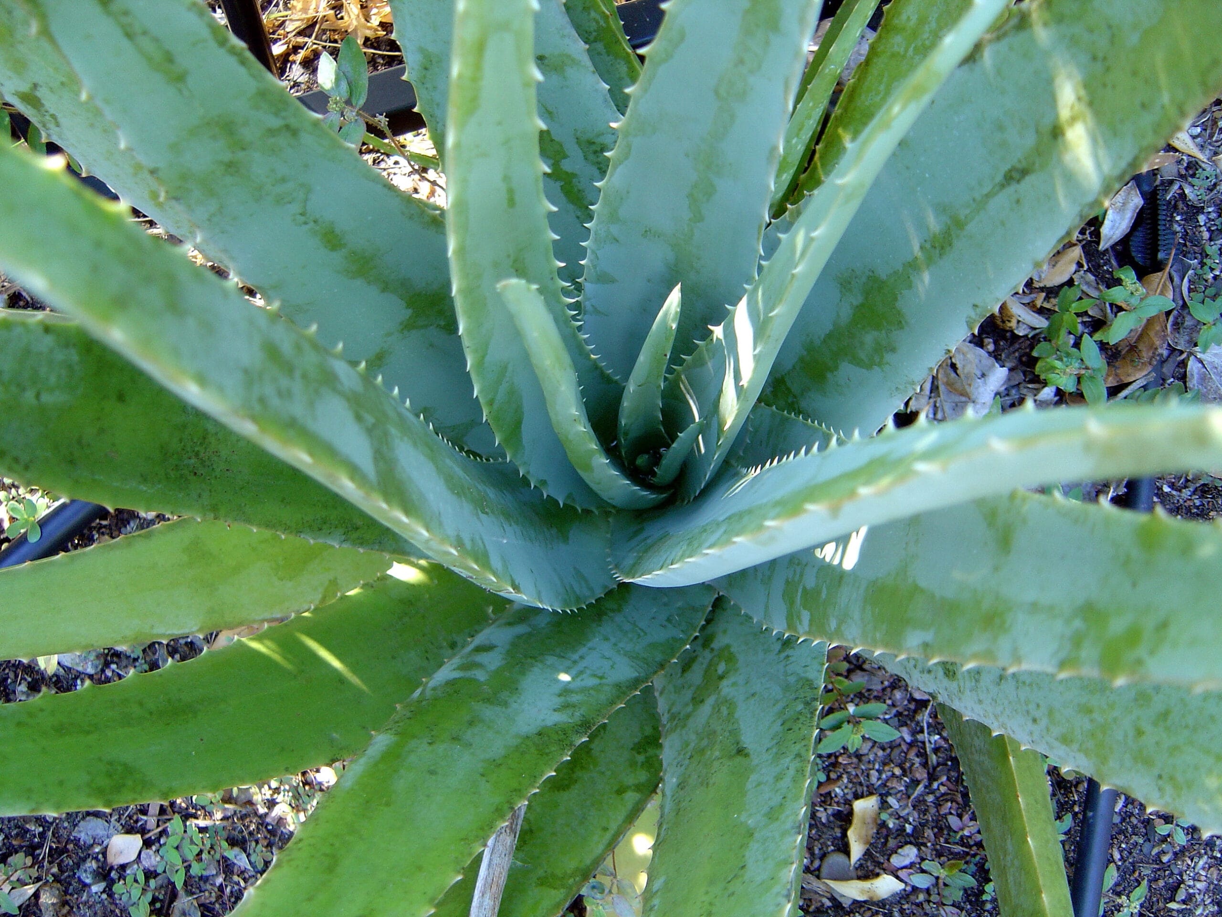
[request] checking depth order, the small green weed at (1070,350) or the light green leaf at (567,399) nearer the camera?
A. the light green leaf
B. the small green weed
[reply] A
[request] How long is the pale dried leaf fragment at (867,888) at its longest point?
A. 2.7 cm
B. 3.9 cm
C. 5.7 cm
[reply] B
